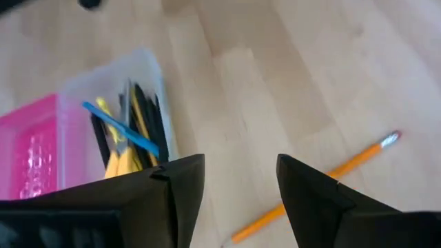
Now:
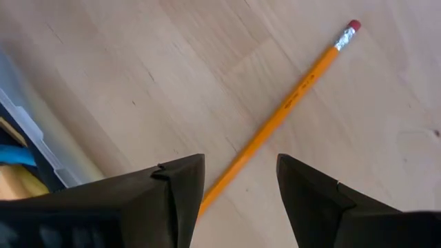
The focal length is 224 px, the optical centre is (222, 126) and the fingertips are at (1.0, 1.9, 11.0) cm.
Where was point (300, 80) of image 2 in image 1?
[350, 158]
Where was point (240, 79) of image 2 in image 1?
[307, 146]
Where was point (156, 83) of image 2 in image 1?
[248, 132]
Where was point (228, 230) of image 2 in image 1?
out of view
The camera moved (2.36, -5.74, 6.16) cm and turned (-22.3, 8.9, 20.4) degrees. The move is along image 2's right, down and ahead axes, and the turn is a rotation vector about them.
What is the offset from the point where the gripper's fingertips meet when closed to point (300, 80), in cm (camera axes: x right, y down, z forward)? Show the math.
In image 1: (350, 158)
Lens distortion: small
Corrected for the turn = (350, 158) rotated by (22.3, -8.9, -20.4) degrees = (301, 31)
Parallax in y = 31 − 80 = -49 px
Pixels from centre = 31 − 126 = -95 px
Depth = (focal length × move down − pixels from centre × move ahead) / parallax = (224 × (-5.74) − (-95) × 6.16) / (-49) = (-1285.76 − (-585.2)) / (-49) = -700.56 / (-49) = 14.3 cm
Right of the camera = (x − centre x) × depth / focal length = (300 − 222) × 14.3 / 224 = 5.0 cm
Down from the camera = (y − centre y) × depth / focal length = (80 − 126) × 14.3 / 224 = -2.9 cm
Offset = (right, down, depth) − fingertips = (5.0, -2.9, 14.3) − (1.0, 1.9, 11.0) = (4.0, -4.8, 3.3) cm
Would closing now pinch that exact spot? no
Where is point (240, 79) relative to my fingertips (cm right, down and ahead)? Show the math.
In image 1: (307, 146)
Lens distortion: small
Corrected for the turn = (307, 146) rotated by (22.3, -8.9, -20.4) degrees = (259, 33)
Parallax in y = 33 − 79 = -46 px
Pixels from centre = 33 − 126 = -93 px
Depth = (focal length × move down − pixels from centre × move ahead) / parallax = (224 × (-5.74) − (-93) × 6.16) / (-46) = (-1285.76 − (-572.88)) / (-46) = -712.88 / (-46) = 15.5 cm
Right of the camera = (x − centre x) × depth / focal length = (240 − 222) × 15.5 / 224 = 1.2 cm
Down from the camera = (y − centre y) × depth / focal length = (79 − 126) × 15.5 / 224 = -3.3 cm
Offset = (right, down, depth) − fingertips = (1.2, -3.3, 15.5) − (1.0, 1.9, 11.0) = (0.2, -5.2, 4.5) cm
Would closing now pinch that exact spot? no
